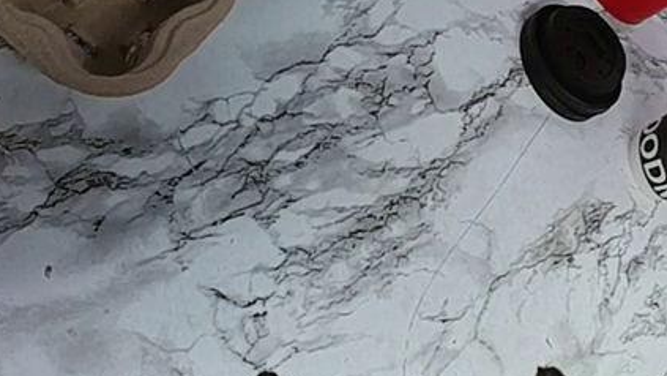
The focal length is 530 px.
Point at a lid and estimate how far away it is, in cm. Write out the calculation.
Position in the image: (571, 51)
Edge pixels: (547, 6), (600, 112)
Size in pixels = √((600 − 547)² + (112 − 6)²) = 119 px
Actual size ≈ 8.7 cm
Distance = focal length × actual size ÷ size in pixels = 530 × 8.7 ÷ 119 = 38.7 cm
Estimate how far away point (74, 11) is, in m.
0.224
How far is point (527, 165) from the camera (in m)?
0.340
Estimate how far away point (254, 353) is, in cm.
22.3
